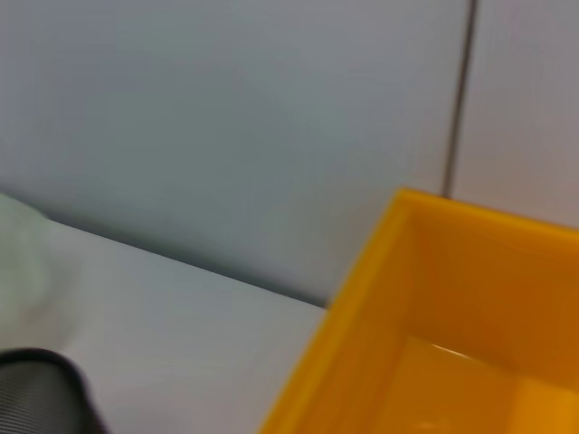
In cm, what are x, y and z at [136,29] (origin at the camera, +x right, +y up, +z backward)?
(-9.9, 11.8, -34.5)

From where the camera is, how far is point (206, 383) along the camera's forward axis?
372 millimetres

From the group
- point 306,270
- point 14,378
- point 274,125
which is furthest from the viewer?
point 306,270

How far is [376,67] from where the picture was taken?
306mm

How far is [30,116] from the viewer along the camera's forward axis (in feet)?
1.483

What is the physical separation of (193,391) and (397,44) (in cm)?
25.3

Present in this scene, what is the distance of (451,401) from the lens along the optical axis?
352 millimetres

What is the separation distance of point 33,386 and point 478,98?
0.898 feet

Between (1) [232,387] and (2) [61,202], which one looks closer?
(1) [232,387]

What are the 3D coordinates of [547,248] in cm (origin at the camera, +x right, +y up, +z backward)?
(13.8, -1.6, -30.3)

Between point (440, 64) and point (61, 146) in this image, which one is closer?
point (440, 64)

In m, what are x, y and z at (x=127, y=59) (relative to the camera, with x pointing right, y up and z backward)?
(-0.111, 0.105, -0.363)

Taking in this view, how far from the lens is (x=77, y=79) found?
1.300 feet

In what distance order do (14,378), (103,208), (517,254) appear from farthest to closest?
(103,208) → (517,254) → (14,378)

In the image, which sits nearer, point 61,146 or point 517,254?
point 517,254

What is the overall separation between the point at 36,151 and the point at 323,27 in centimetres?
30.4

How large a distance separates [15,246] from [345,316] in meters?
0.315

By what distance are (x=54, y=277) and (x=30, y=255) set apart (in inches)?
1.01

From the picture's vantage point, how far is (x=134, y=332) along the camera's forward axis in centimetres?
40.9

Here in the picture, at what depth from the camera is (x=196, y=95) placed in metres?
0.360

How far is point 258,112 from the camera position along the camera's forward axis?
0.353 metres

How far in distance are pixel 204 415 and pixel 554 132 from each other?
268 millimetres

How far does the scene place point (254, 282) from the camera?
0.466 metres
